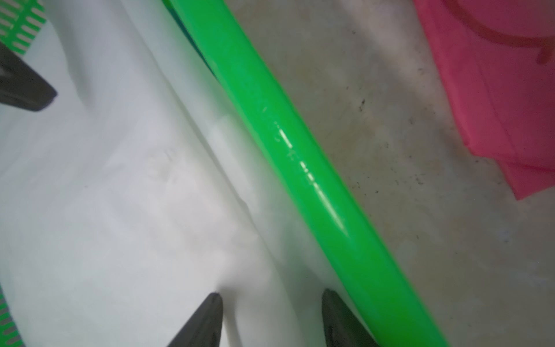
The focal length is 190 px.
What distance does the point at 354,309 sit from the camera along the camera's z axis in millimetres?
84

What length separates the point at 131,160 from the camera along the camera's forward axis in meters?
0.104

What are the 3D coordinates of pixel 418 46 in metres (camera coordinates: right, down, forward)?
(0.094, -0.082, 0.126)

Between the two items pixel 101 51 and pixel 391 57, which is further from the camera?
pixel 391 57

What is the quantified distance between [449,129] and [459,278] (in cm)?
9.0

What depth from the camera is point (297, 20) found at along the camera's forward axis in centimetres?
14.5

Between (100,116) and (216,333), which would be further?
(100,116)

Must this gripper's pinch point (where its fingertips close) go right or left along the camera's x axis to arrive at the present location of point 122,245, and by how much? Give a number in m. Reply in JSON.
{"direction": "left", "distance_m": 0.085}

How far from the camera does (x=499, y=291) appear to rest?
0.395 feet

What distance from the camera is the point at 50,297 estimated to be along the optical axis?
0.363ft

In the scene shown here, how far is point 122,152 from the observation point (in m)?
0.106

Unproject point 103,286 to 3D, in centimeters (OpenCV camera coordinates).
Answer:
(-9.6, 5.5, 11.0)

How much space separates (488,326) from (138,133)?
23.5 cm

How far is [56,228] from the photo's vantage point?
4.31 inches

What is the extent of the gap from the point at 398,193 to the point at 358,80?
0.257 ft

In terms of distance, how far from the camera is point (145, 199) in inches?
4.11

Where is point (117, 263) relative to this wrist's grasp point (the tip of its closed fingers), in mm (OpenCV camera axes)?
(-88, -8, 14)

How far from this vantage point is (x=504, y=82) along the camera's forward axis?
4.21 inches

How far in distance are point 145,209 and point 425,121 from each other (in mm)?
177

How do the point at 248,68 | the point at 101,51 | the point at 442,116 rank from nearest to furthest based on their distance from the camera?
the point at 248,68, the point at 101,51, the point at 442,116

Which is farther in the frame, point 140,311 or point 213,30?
point 140,311

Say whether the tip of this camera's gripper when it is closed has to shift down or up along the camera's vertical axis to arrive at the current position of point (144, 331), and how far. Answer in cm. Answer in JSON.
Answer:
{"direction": "down", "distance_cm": 2.6}

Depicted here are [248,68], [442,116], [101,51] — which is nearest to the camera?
[248,68]

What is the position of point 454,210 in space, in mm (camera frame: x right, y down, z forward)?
(116, 17, 125)

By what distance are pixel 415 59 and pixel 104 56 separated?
0.605 feet

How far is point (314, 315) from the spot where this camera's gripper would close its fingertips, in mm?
23

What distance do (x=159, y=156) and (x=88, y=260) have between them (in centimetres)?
7.1
